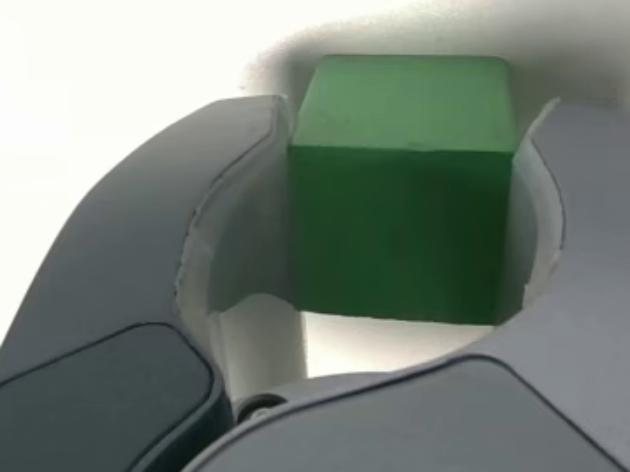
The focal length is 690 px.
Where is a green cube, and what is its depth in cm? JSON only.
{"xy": [405, 140], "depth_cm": 11.5}
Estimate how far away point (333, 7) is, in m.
0.144
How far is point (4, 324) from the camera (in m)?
0.223
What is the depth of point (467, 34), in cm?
14.2
